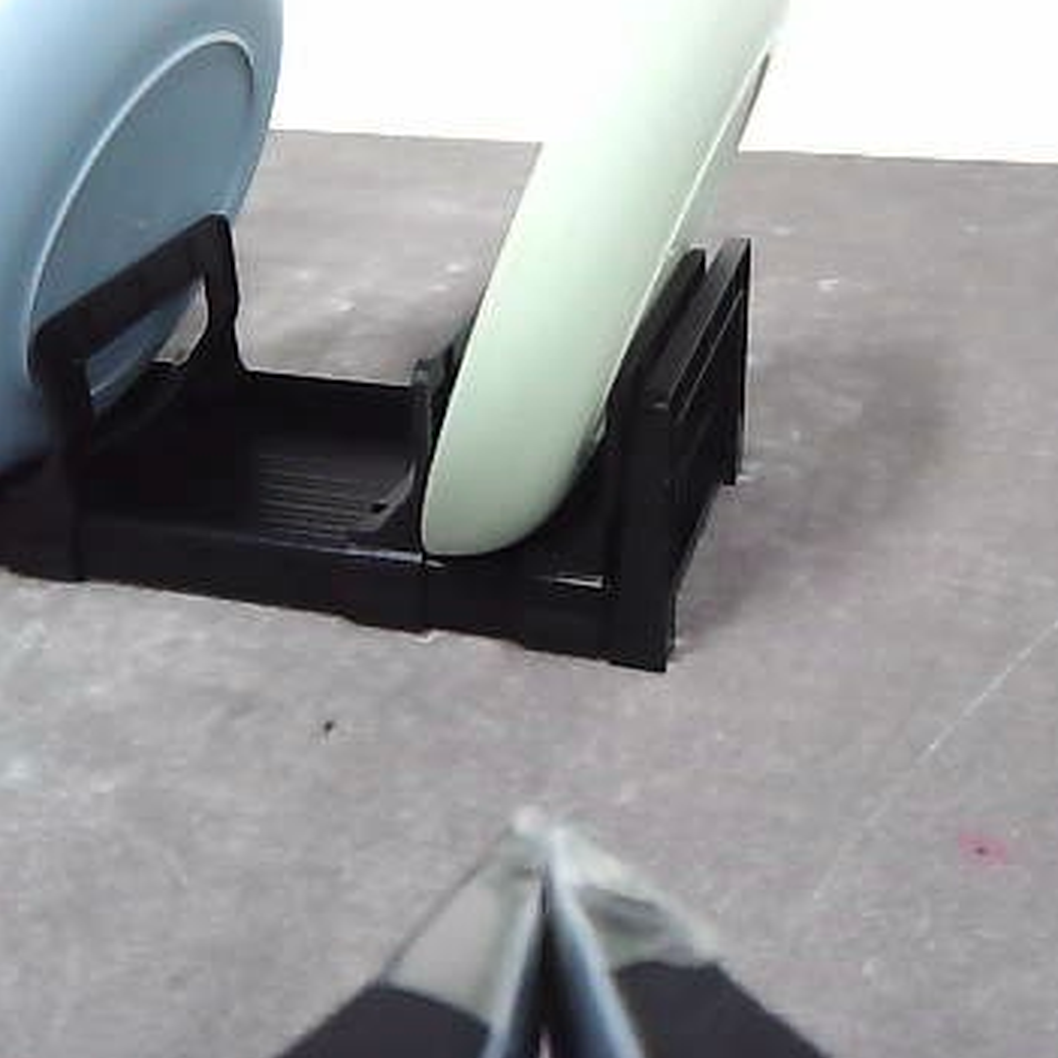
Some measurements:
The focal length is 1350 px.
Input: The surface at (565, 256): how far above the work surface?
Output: 12.0 cm.
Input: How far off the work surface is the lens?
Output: 21.6 cm.
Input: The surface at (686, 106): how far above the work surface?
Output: 14.4 cm.
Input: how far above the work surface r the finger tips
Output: 12.0 cm.
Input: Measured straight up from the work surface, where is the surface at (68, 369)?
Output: 6.3 cm.
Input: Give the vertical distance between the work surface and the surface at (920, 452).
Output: 0.0 cm.
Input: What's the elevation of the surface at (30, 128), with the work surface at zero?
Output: 13.4 cm.
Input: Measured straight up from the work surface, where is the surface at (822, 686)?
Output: 0.0 cm.
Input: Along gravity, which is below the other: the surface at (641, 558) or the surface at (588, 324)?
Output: The surface at (641, 558).
